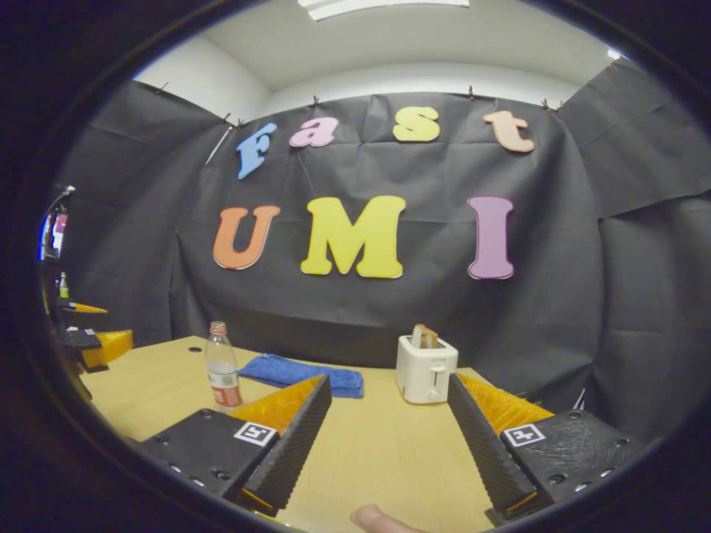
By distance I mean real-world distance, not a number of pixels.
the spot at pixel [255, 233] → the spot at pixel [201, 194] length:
20.6 inches
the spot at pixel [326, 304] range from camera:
30.3 inches
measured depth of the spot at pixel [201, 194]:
40.1 inches
